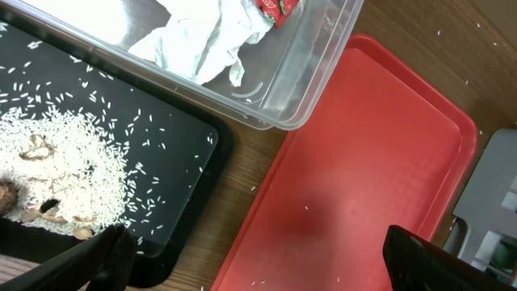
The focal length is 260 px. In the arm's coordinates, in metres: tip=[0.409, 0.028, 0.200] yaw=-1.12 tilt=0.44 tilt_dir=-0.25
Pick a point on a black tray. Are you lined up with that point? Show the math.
Black tray: at (196, 136)
Going straight down, the gripper lands at: (203, 153)
Error right in the picture ≈ -0.008 m
Error up in the picture ≈ 0.020 m
Picture right, in the arm's axes = (cos(yaw), sin(yaw)) = (cos(-1.12), sin(-1.12)) = (0.436, -0.900)
Picture up, in the arm's axes = (-sin(yaw), cos(yaw)) = (0.900, 0.436)
Move = error right · picture right + error up · picture up = -0.008 · (0.436, -0.900) + 0.020 · (0.900, 0.436) = (0.015, 0.016) m
Target = tip + move = (0.409, 0.028) + (0.015, 0.016) = (0.424, 0.044) m
Length of the move = √(0.015² + 0.016²) = 0.022 m
Lined up (within 0.02 m)? 0.022 ≥ 0.02, so no
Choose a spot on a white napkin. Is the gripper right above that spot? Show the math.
White napkin: at (192, 47)
Going straight down, the gripper lands at: (203, 153)
Error right in the picture ≈ -0.013 m
Error up in the picture ≈ 0.106 m
Picture right, in the arm's axes = (cos(yaw), sin(yaw)) = (cos(-1.12), sin(-1.12)) = (0.436, -0.900)
Picture up, in the arm's axes = (-sin(yaw), cos(yaw)) = (0.900, 0.436)
Move = error right · picture right + error up · picture up = -0.013 · (0.436, -0.900) + 0.106 · (0.900, 0.436) = (0.090, 0.058) m
Target = tip + move = (0.409, 0.028) + (0.090, 0.058) = (0.499, 0.086) m
Length of the move = √(0.090² + 0.058²) = 0.107 m
Lined up (within 0.02 m)? 0.107 ≥ 0.02, so no
